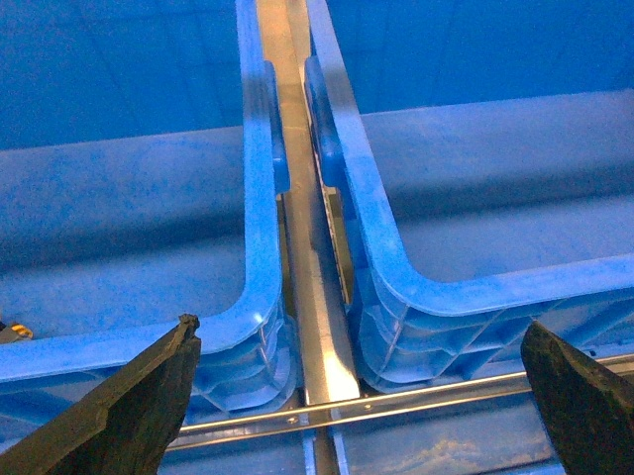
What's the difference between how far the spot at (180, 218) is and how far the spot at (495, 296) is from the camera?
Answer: The spot at (180, 218) sits deeper in the scene than the spot at (495, 296), by 227 mm.
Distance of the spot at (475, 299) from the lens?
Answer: The camera's distance to the spot at (475, 299) comes out to 153 mm.
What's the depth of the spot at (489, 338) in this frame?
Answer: The distance from the camera to the spot at (489, 338) is 216 mm.
